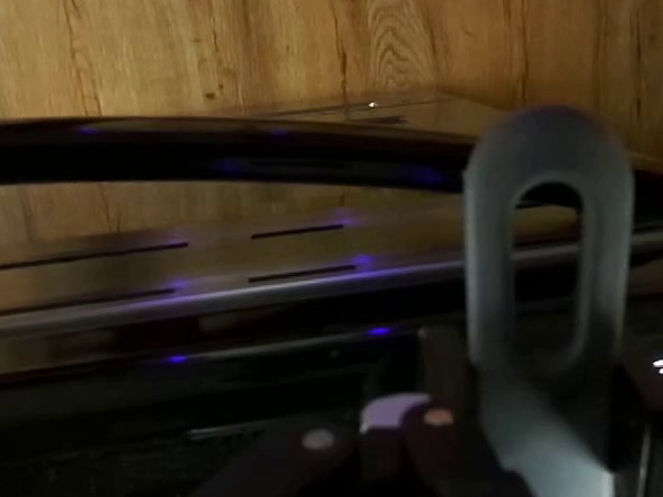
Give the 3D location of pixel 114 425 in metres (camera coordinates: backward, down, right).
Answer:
(-0.240, 0.051, -0.062)

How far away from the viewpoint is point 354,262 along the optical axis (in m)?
0.289

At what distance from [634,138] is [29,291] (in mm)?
1018

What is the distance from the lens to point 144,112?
1.119 metres

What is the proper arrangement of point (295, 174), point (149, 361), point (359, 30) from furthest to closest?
point (359, 30)
point (295, 174)
point (149, 361)

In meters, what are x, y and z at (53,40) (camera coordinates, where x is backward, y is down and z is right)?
(-1.089, -0.261, -0.349)

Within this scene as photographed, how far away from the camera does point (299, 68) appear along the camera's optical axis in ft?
3.658

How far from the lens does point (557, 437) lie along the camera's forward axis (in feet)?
0.512

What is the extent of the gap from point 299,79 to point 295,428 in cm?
103.0

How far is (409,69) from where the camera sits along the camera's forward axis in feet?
3.677

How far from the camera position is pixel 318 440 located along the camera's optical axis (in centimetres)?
11.7

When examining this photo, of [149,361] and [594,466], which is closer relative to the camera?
[594,466]

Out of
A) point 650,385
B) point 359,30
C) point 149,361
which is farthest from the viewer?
point 359,30

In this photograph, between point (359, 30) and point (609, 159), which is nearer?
point (609, 159)

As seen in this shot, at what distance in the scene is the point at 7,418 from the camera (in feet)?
0.777

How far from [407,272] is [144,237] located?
5.39 inches

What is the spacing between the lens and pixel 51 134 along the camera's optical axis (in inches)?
11.30

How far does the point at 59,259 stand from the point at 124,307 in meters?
0.079

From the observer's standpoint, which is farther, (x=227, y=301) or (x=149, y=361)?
(x=227, y=301)

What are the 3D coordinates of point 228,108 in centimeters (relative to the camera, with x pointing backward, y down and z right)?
(-112.4, -18.4, -13.6)

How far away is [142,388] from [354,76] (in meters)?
0.927

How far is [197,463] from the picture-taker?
24.5 centimetres

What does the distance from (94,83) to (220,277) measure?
2.909ft
